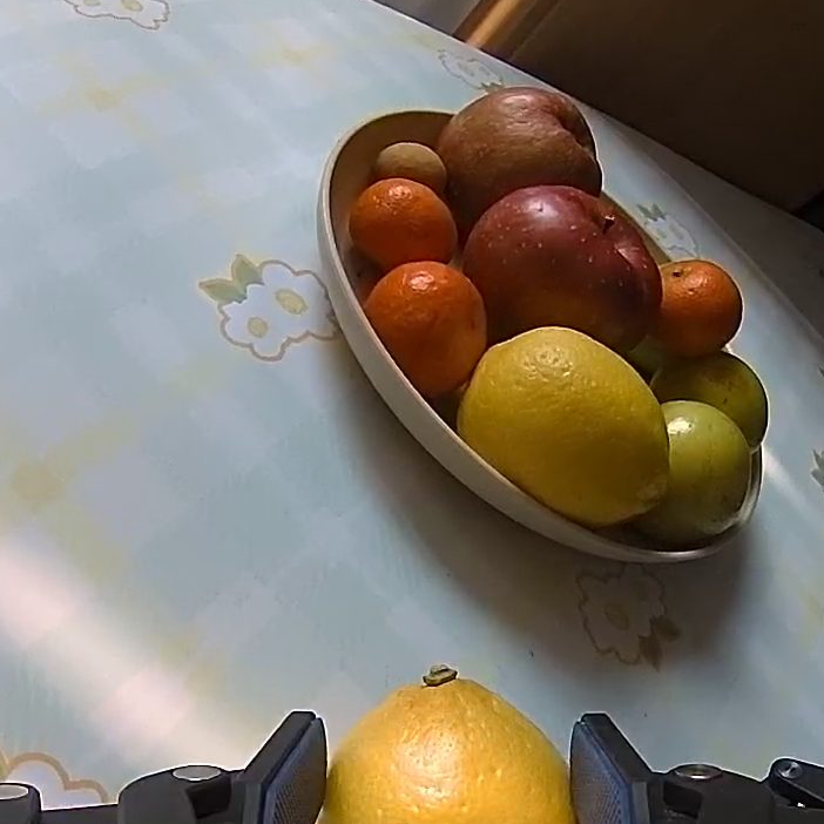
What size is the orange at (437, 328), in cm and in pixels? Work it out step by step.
True size ~ 3.4 cm
Edge pixels: (397, 268), (469, 375)
Size in the image = sqrt((469 - 397)**2 + (375 - 268)**2) = 129 px
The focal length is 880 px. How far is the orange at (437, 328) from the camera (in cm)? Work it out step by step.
Distance = focal length * true size / size in the image = 880 * 3.4 / 129 = 23.2 cm
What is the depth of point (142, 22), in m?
0.264
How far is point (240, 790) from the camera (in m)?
0.103
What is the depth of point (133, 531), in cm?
17.8
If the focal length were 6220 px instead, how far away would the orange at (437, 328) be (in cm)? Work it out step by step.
Distance = focal length * true size / size in the image = 6220 * 3.4 / 129 = 163.9 cm
